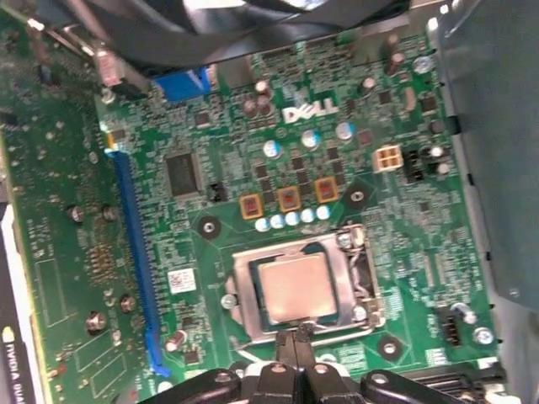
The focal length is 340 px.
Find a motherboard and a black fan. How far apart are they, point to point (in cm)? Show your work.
Motherboard: pixel (290, 198), depth ≈ 15.9 cm
Black fan: pixel (162, 35), depth ≈ 10.4 cm
Difference across the image ≈ 6.6 cm
Depth difference = 15.9 − 10.4 = 5.5 cm
Distance = √(difference across the image² + depth difference²) = √(6.6² + 5.5²) = 8.6 cm
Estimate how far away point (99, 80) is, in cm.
16.5
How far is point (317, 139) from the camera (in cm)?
15.7
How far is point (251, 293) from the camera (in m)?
0.163
